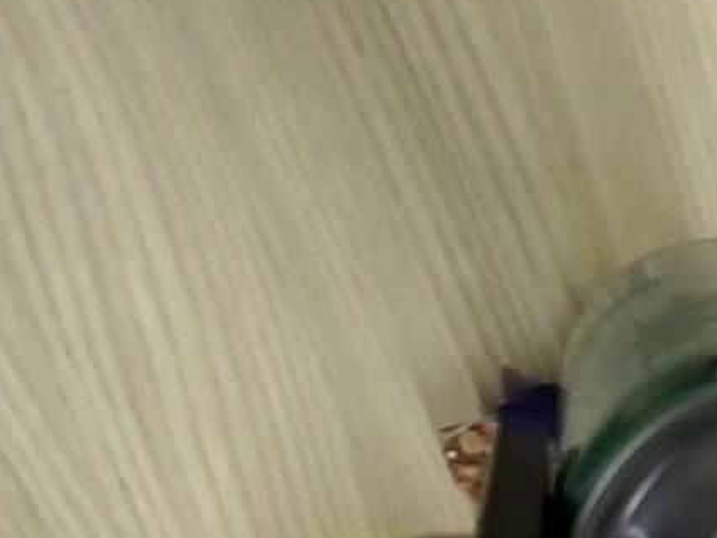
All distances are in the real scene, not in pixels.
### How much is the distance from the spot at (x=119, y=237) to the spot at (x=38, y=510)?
Around 8.1 centimeters.

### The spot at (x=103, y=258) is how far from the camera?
Around 31.9 centimeters.

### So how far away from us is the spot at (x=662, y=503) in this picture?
Around 13.4 centimeters.

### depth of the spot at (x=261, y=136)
Around 30.3 centimeters.

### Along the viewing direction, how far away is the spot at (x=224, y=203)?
Around 30.9 centimeters.

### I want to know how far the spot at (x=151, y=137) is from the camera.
Around 30.8 centimeters.

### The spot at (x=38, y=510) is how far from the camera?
Around 34.2 centimeters.

